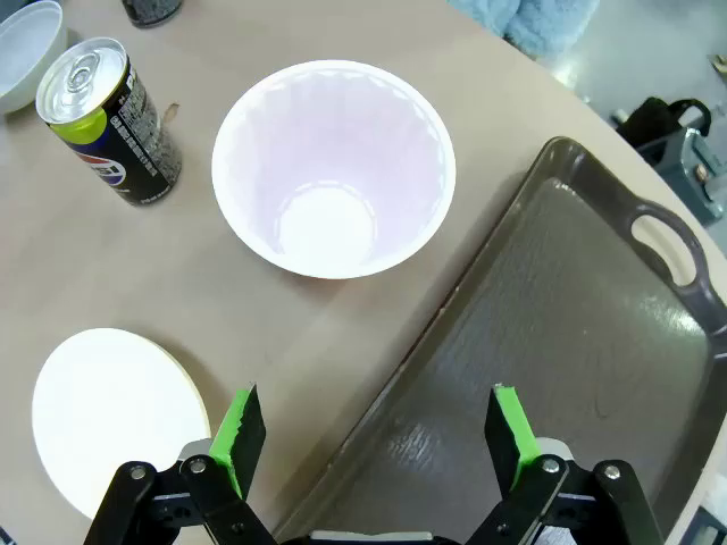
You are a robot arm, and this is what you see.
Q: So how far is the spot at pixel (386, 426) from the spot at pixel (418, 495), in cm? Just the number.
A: 5.2
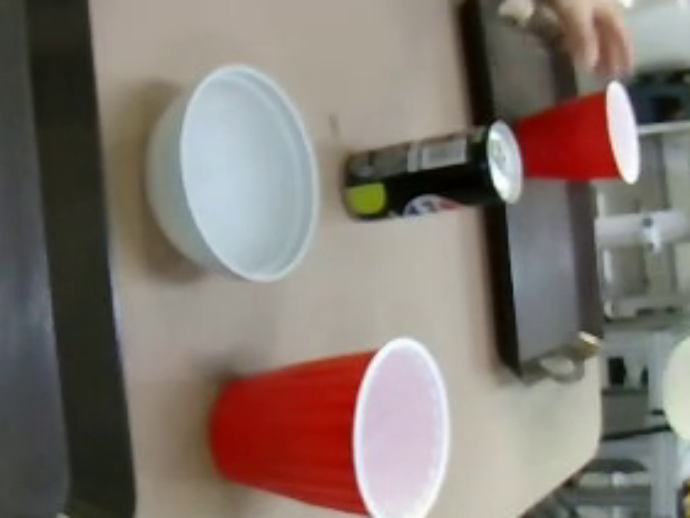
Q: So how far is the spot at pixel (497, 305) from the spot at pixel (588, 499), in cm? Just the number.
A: 209.0
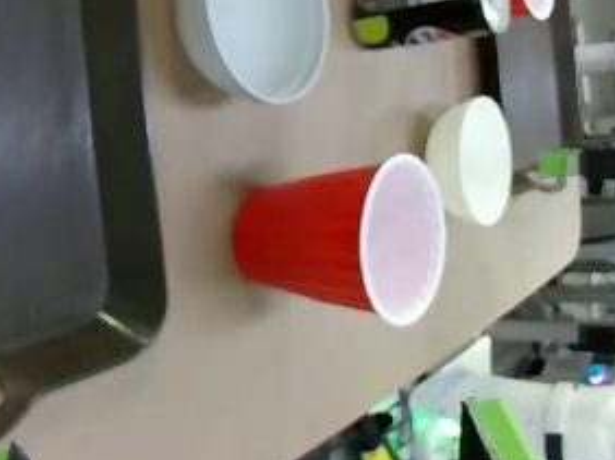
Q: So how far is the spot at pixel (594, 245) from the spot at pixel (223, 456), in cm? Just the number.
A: 215.4
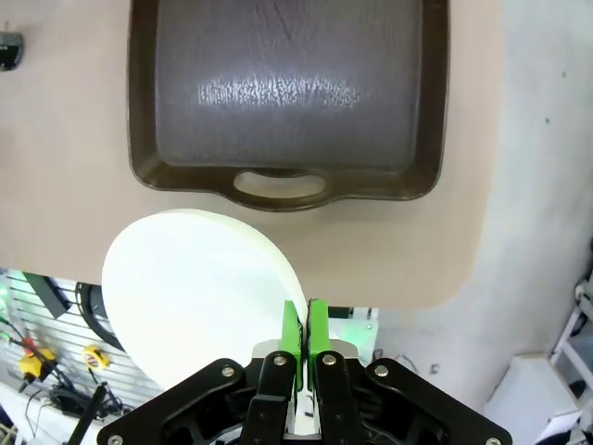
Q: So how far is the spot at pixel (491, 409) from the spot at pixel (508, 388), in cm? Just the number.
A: 20.8
